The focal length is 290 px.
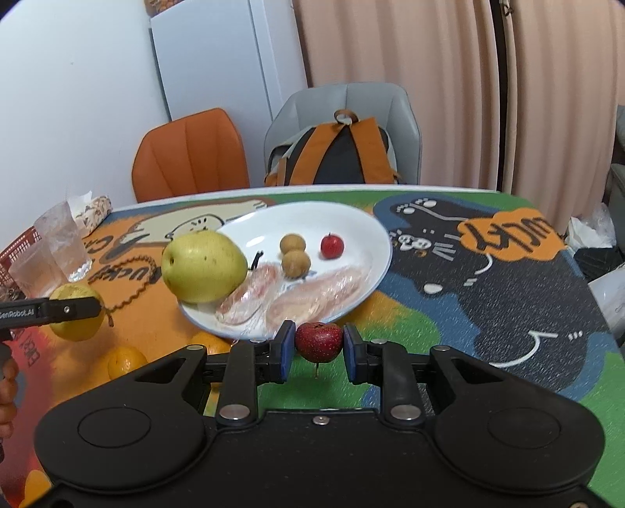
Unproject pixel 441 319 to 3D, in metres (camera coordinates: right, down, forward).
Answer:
(0.101, 0.052, 0.228)

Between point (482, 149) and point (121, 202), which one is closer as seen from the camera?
point (121, 202)

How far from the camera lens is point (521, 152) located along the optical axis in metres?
1.190

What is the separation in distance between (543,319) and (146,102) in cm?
141.0

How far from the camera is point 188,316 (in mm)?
215

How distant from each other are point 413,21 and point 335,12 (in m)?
0.388

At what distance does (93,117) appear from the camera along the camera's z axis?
72.1 cm

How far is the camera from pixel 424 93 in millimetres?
1211

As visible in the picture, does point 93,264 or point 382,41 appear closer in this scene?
point 93,264

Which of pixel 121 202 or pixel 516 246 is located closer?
pixel 516 246

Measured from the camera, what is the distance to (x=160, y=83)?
3.293ft

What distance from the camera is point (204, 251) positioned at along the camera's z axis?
0.220 meters

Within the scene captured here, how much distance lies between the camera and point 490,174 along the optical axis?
132.3cm

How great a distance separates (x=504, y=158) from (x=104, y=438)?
1682 mm

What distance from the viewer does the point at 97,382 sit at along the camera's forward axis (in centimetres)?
20.6

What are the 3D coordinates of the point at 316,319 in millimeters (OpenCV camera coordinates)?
(-3, 43, 201)

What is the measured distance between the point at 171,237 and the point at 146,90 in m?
0.997

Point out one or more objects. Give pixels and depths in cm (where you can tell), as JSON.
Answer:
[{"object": "small red fruit", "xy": [318, 340], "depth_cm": 12.3}, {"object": "backpack", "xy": [336, 156], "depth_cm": 70.6}, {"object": "white plate", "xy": [351, 226], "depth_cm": 31.3}, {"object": "pink wrapped fruit", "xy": [313, 297], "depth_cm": 21.5}, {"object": "grey chair", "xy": [391, 101], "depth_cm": 70.6}, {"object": "yellow pear", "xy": [74, 330]}]
